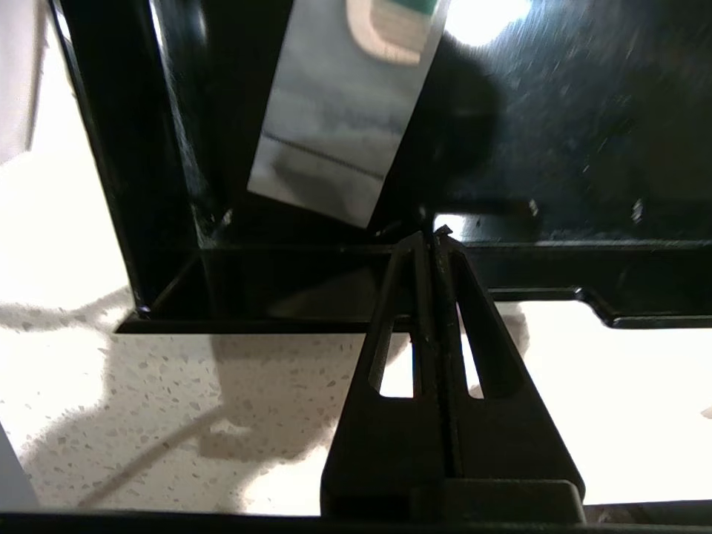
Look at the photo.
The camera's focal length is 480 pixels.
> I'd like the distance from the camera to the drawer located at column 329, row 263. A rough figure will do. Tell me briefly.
0.15 m, roughly.
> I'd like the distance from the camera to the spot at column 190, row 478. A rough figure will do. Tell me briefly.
0.22 m, roughly.
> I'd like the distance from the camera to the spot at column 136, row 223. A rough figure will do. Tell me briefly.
0.13 m, roughly.
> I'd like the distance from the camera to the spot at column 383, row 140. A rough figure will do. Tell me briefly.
0.14 m, roughly.
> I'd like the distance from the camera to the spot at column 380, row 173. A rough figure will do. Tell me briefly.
0.15 m, roughly.
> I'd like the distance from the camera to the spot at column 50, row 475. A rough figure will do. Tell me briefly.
0.22 m, roughly.
